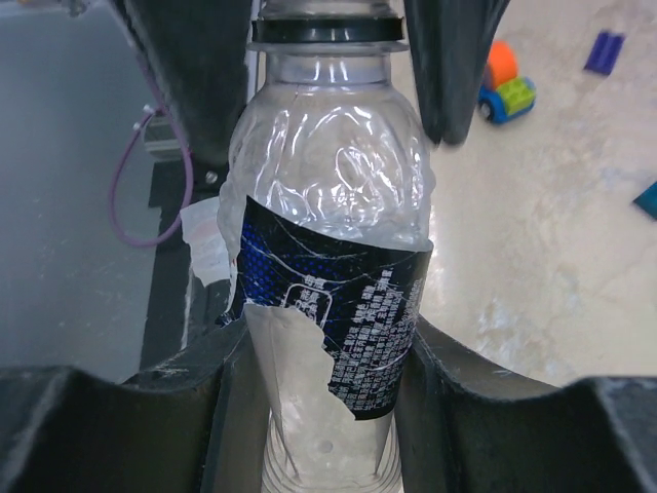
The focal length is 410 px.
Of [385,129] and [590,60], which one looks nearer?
[385,129]

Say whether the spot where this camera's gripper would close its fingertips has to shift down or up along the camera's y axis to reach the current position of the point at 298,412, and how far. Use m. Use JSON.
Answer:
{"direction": "down", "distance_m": 0.018}

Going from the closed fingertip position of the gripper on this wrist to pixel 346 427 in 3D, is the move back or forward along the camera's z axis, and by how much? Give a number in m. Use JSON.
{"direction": "back", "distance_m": 0.057}

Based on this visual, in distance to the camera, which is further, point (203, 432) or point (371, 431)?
point (371, 431)

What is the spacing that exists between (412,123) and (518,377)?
55 mm

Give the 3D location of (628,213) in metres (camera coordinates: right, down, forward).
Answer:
(0.322, -0.044, 0.440)

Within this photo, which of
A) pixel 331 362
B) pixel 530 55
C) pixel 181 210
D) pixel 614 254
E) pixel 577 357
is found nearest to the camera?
pixel 331 362

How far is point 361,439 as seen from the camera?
0.095 metres

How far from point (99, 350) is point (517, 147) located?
0.535m

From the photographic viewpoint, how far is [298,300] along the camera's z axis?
78 mm

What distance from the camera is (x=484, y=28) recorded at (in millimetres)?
84

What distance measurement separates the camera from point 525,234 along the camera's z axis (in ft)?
1.454

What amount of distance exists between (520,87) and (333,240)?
0.489 metres

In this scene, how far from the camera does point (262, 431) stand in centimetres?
11.2

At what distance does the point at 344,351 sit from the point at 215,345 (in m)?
0.032

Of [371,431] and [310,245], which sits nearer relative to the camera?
[310,245]

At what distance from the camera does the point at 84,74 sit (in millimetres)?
595

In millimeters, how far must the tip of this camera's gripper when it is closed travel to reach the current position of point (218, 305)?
326

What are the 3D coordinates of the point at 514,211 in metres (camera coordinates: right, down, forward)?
(0.201, -0.047, 0.454)

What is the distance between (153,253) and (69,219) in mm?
132

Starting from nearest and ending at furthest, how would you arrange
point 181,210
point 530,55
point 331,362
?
1. point 331,362
2. point 181,210
3. point 530,55

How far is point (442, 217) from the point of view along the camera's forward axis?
0.461 meters

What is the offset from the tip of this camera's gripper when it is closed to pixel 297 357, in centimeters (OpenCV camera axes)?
(-0.7, 0.4, -6.6)

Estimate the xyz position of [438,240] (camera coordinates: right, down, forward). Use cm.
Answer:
(11.4, -1.3, 45.1)

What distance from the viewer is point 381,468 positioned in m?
0.105

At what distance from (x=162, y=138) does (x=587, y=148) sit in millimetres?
532

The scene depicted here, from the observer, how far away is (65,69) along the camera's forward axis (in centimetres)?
60.3
